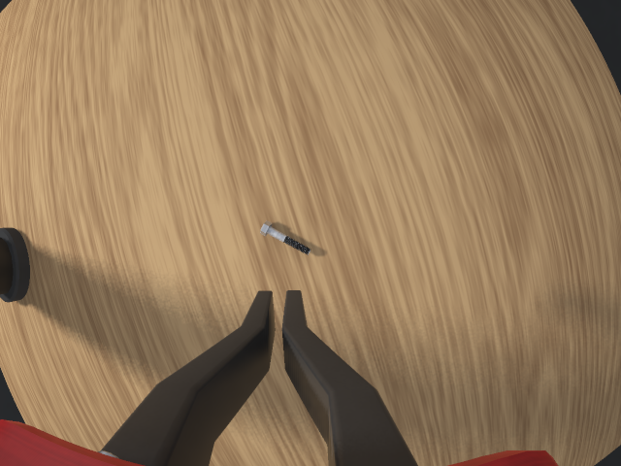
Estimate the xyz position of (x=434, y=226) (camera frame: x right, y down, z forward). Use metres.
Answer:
(0.091, -0.005, 0.215)

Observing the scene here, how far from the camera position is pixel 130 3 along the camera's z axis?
23.6 cm

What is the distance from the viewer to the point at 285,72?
0.732 feet

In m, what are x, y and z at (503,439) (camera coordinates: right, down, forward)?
(0.186, 0.199, 0.210)

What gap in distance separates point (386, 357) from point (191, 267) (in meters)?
0.17

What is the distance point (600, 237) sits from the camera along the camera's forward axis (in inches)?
7.90

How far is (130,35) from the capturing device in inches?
9.28

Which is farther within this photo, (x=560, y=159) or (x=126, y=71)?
(x=126, y=71)

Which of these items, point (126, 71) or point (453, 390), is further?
point (126, 71)

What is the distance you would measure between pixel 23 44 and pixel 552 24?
0.69m

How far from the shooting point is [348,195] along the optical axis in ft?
0.72

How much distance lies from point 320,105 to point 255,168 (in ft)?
0.23

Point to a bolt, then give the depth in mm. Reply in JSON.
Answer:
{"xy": [282, 238], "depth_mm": 217}

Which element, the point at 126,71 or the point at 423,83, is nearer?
the point at 423,83

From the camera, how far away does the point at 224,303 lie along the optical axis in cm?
22.9

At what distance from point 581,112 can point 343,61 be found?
0.778ft

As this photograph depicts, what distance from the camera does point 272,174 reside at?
22.5 centimetres

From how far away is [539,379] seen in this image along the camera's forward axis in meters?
0.21
